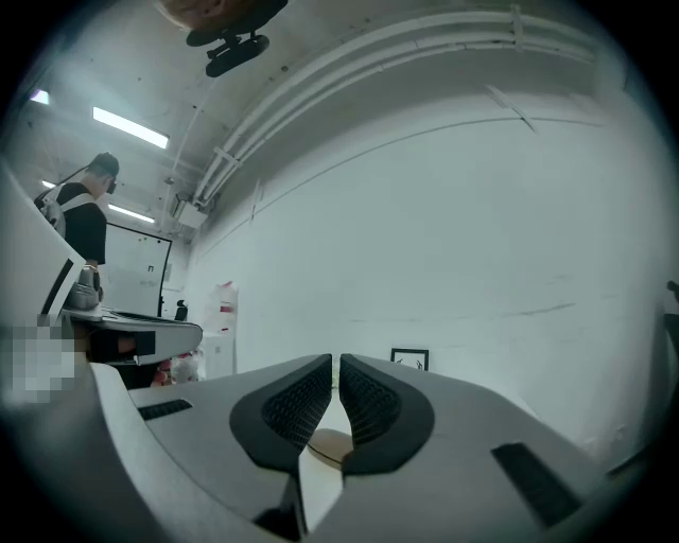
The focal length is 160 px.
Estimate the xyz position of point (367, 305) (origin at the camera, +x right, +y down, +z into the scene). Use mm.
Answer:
(138, 148, 742)

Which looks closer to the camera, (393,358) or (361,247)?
(393,358)

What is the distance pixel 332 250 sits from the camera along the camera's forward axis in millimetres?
925

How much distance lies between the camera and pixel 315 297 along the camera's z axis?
3.007ft

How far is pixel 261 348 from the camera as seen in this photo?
3.602ft

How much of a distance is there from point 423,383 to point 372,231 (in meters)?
0.81

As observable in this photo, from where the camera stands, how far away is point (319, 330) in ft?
2.79

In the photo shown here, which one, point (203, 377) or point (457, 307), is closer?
point (457, 307)

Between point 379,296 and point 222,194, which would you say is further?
point 222,194

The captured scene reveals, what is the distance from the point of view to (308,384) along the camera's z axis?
0.264 ft

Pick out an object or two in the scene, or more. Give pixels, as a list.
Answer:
- case [331, 445]

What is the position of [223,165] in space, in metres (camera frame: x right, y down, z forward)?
(-1.483, -1.404, 1.574)

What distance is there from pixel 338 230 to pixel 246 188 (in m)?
2.05

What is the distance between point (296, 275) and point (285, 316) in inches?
11.20

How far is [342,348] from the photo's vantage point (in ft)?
2.49

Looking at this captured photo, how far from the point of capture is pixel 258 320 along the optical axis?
1.19 m

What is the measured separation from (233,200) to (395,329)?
9.530ft

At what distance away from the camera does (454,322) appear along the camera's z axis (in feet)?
1.73
